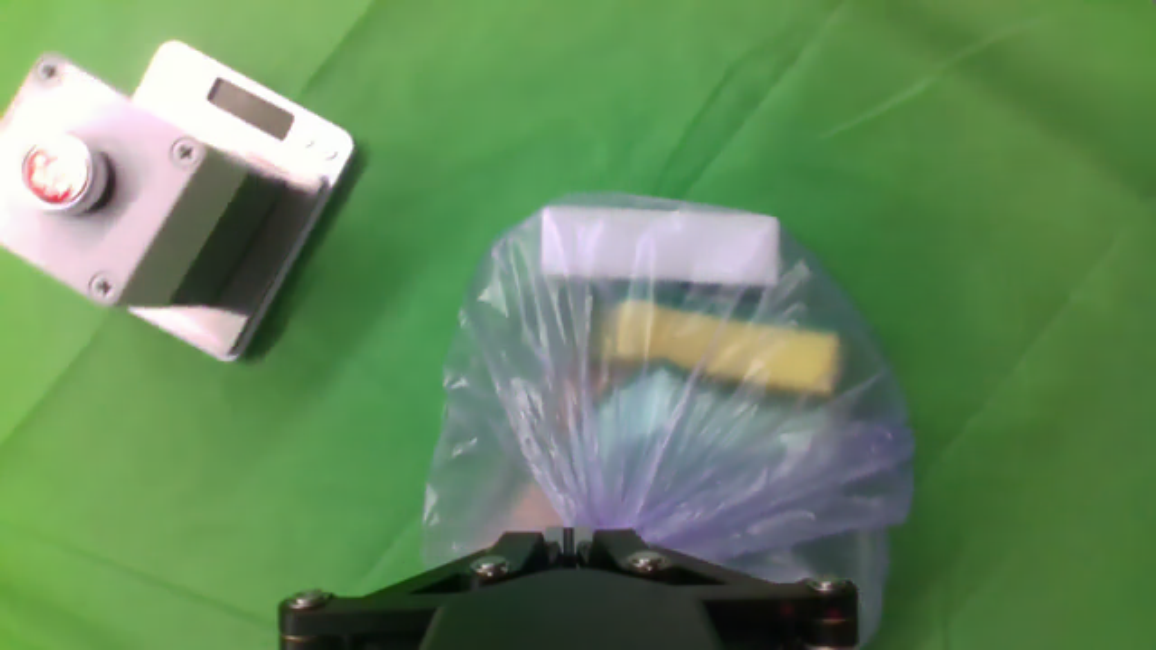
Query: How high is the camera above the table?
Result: The camera is at 41 cm.
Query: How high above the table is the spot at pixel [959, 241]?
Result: Its height is 0 cm.
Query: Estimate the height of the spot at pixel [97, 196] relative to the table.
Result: It's 11 cm up.
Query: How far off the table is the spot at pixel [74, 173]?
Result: It's 11 cm up.
